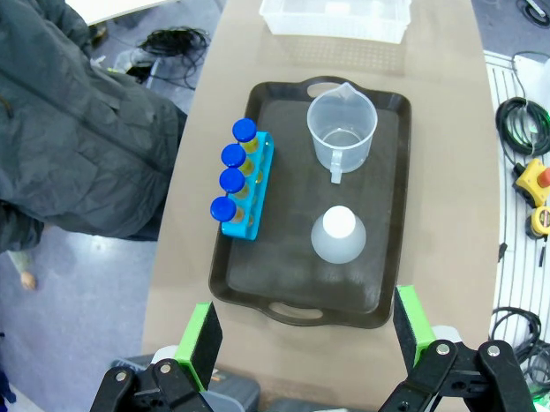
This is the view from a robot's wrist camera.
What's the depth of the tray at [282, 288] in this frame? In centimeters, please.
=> Approx. 49.8 cm.
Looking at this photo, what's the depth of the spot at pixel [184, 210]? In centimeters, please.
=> Approx. 56.7 cm.
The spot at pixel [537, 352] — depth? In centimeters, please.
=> Approx. 46.8 cm.
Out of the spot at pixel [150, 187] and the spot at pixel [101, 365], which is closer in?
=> The spot at pixel [150, 187].
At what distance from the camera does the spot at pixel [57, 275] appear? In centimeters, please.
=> Approx. 167.4 cm.
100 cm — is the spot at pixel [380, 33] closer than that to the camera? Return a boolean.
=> True
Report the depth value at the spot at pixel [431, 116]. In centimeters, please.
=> Approx. 51.7 cm.
